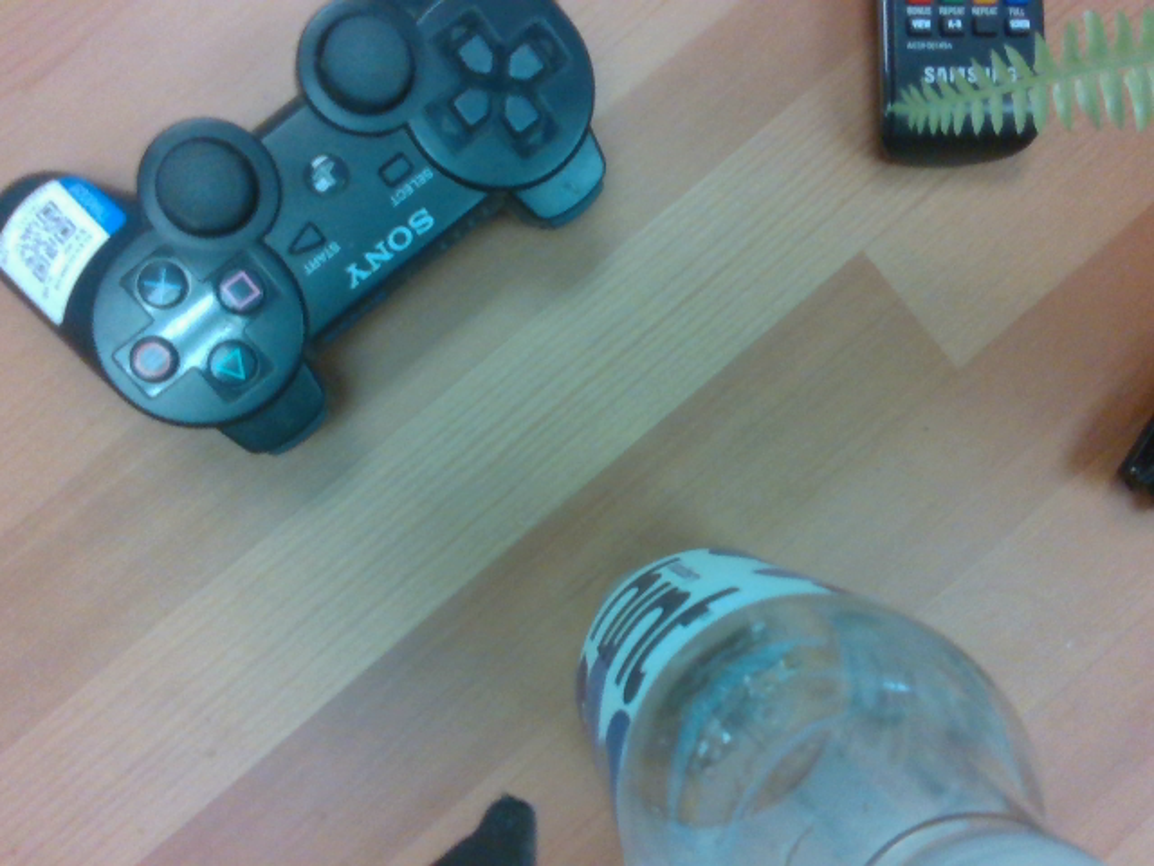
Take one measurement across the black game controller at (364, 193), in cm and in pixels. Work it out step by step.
Real size ≈ 13.8 cm
Opposite edges: (83, 355), (590, 65)
Apparent size = sqrt((590 - 83)^2 + (355 - 65)^2) = 584 px
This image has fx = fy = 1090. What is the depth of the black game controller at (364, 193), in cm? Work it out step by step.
Depth = focal length * real size / apparent size = 1090 * 13.8 / 584 = 25.8 cm
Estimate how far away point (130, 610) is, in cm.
28.9
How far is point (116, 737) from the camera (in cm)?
28.6
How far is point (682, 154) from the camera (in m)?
0.31
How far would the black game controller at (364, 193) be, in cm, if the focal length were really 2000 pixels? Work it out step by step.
Depth = focal length * real size / apparent size = 2000 * 13.8 / 584 = 47.3 cm
